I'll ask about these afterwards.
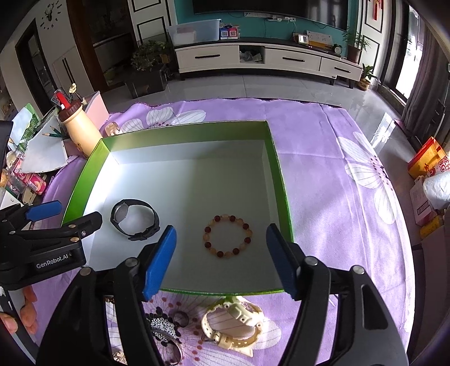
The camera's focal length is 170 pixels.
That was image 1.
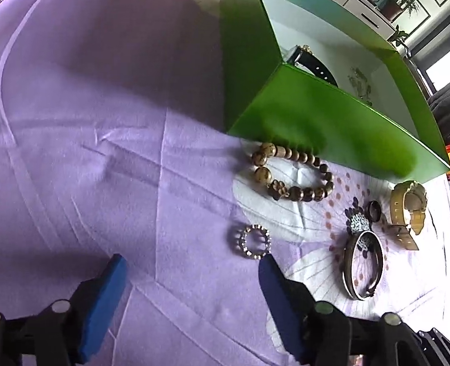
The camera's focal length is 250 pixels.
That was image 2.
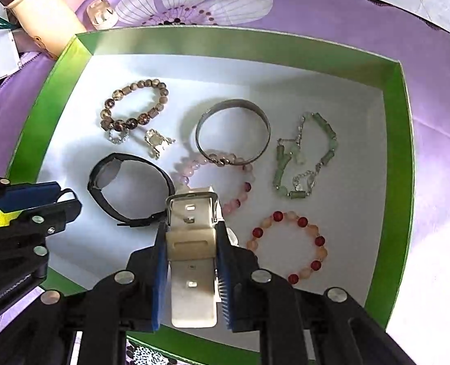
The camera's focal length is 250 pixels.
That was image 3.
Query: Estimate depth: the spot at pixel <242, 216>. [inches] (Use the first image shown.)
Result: Its depth is about 8.7 inches.
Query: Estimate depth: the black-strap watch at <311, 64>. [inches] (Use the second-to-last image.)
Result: The camera is 9.3 inches from the black-strap watch at <311, 64>.
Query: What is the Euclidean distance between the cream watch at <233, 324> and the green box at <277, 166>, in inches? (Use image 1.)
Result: My estimate is 7.3 inches.
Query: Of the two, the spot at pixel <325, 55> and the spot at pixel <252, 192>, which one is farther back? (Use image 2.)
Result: The spot at pixel <325, 55> is further away.
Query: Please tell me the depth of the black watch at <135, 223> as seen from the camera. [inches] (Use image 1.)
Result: That's 8.9 inches.
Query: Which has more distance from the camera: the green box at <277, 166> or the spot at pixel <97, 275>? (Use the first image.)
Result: The green box at <277, 166>, I'd say.
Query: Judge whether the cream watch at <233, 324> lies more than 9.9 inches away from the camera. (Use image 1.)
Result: no
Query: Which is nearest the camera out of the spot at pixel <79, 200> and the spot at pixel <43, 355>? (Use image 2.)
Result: The spot at pixel <43, 355> is nearer the lens.
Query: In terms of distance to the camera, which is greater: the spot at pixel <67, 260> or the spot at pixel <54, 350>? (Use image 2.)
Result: The spot at pixel <67, 260> is the farther one.
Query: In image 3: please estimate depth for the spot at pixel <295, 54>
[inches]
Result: 6.3 inches.
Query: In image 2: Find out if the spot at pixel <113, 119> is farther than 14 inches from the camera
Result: no
